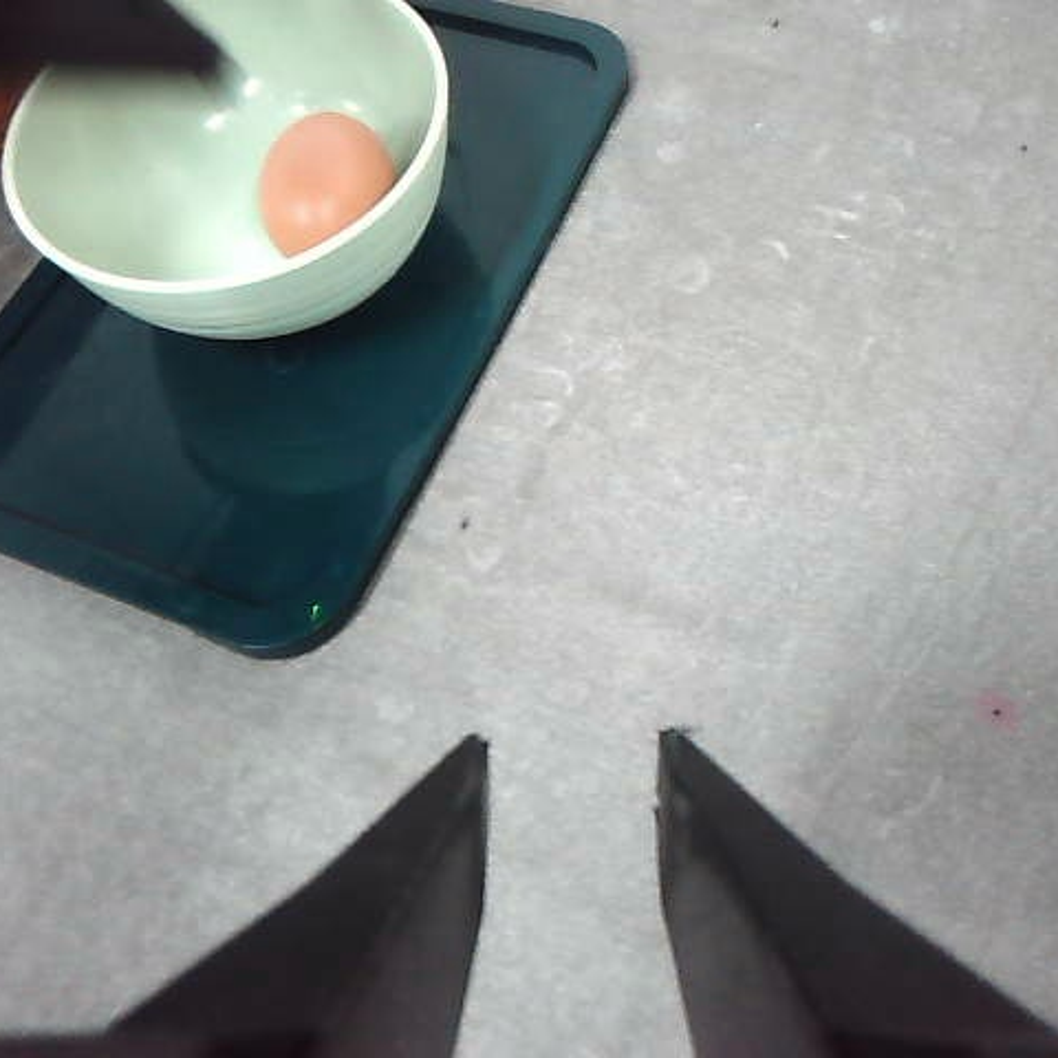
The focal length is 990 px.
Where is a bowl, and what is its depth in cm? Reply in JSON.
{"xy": [133, 170], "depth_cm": 33.2}
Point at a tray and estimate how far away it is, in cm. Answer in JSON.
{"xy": [225, 486], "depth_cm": 30.8}
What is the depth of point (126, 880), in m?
0.263
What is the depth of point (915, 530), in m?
0.292
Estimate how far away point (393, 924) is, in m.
0.080
